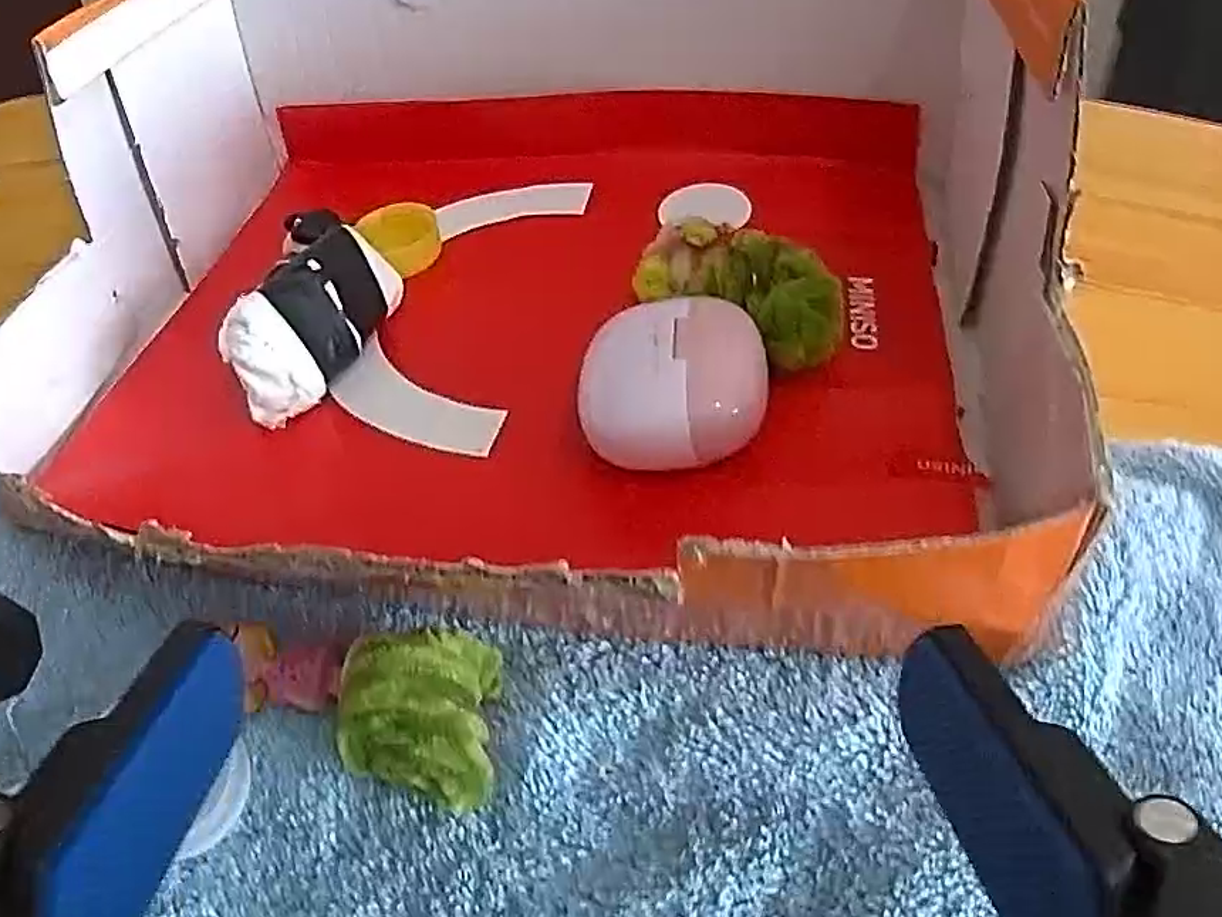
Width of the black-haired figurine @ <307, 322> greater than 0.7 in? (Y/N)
Y

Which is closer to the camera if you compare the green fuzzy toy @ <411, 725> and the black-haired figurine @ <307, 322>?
The green fuzzy toy, it seems.

